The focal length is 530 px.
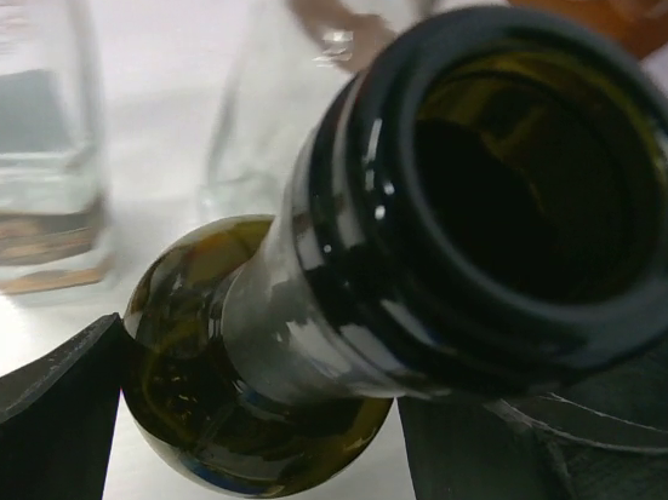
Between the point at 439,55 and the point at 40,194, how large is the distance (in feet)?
0.400

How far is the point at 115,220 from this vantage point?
30.7 centimetres

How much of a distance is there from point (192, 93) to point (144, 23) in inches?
2.35

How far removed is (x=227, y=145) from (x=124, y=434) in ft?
0.987

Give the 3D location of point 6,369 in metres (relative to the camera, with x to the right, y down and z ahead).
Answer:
(-0.179, 0.066, 0.264)

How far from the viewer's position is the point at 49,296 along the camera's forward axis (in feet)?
0.911

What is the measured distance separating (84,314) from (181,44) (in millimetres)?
195

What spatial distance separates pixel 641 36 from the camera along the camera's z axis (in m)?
0.267

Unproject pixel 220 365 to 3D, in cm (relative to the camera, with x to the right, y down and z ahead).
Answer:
(-2.3, 2.4, 10.5)

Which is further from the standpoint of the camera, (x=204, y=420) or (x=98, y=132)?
(x=98, y=132)

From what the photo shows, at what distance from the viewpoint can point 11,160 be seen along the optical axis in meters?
0.119

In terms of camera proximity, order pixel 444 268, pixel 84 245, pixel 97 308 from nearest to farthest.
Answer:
1. pixel 444 268
2. pixel 84 245
3. pixel 97 308

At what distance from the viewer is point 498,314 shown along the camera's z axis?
4.6 cm

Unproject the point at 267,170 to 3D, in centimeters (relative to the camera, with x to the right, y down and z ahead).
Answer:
(-4.6, -5.4, 35.3)

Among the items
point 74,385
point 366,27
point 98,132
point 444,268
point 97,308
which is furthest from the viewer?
point 366,27

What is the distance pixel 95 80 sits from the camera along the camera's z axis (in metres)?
0.325

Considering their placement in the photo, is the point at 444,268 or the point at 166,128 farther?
the point at 166,128

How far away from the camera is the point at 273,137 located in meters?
0.361

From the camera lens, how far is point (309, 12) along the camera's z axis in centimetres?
39.7

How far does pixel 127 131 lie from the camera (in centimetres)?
32.4

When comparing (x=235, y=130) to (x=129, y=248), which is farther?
(x=235, y=130)

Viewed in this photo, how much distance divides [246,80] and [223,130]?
4.3cm
